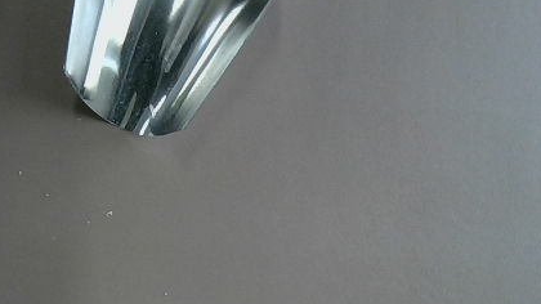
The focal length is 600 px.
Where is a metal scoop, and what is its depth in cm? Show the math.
Location: (170, 21)
Edges: (72, 8), (249, 35)
Apparent size = √((249 - 72)² + (35 - 8)²) = 179 px
True size ≈ 9.2 cm
Depth = focal length · true size / apparent size = 600 · 9.2 / 179 = 30.8 cm
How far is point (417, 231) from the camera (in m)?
0.34
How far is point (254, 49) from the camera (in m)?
0.33
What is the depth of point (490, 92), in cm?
33.8
